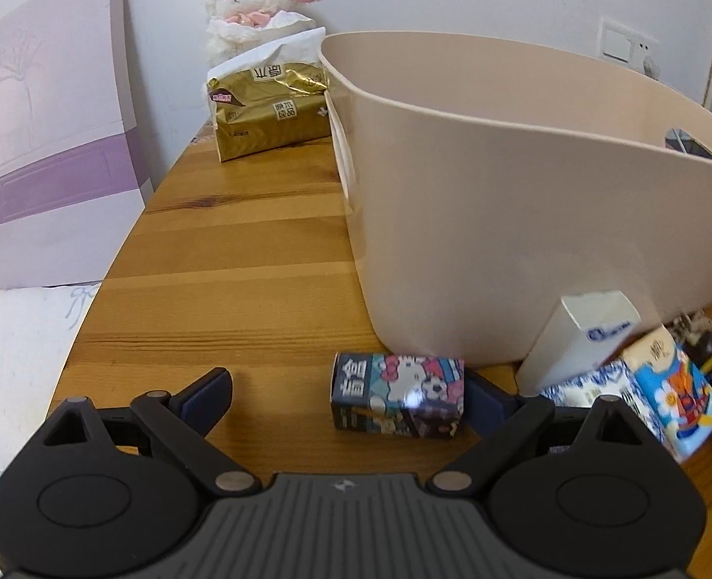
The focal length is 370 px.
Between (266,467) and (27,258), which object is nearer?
(266,467)

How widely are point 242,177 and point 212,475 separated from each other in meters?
0.29

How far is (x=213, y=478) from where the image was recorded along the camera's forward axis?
2.38 inches

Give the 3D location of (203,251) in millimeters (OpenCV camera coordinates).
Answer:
(-102, -25, 234)

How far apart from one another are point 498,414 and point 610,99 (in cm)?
31.5

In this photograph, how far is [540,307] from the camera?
122mm

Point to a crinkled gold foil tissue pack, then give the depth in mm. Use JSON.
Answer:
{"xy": [269, 109], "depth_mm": 316}

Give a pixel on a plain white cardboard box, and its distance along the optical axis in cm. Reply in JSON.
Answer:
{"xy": [576, 342], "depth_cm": 11.3}

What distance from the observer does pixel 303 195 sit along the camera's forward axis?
27.8cm

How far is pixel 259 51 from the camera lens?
1.043 ft

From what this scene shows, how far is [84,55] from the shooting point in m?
0.35

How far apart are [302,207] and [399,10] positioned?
1.324ft

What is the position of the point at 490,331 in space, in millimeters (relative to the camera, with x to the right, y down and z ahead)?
(50, 16, 133)

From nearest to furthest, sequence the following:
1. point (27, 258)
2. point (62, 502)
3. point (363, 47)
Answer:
point (62, 502)
point (363, 47)
point (27, 258)

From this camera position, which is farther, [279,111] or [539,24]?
[539,24]

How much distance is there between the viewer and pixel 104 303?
202mm

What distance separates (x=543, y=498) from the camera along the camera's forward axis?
0.169 ft

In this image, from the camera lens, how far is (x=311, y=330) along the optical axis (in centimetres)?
18.6

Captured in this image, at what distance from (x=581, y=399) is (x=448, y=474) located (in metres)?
0.10
